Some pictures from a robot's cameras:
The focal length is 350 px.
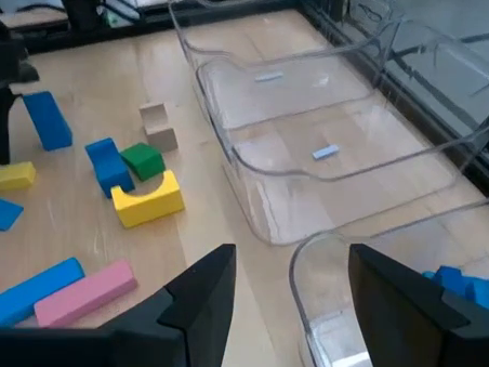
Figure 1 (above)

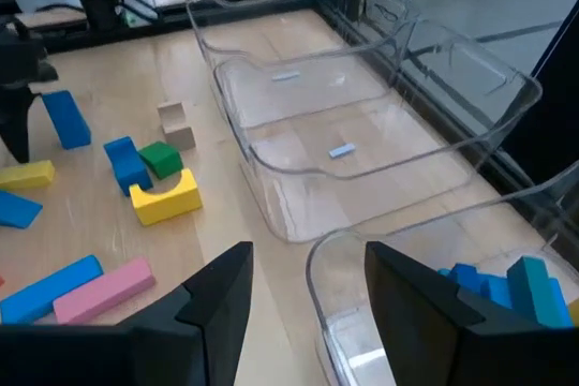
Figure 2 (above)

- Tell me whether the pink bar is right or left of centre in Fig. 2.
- Left
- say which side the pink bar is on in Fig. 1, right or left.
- Left
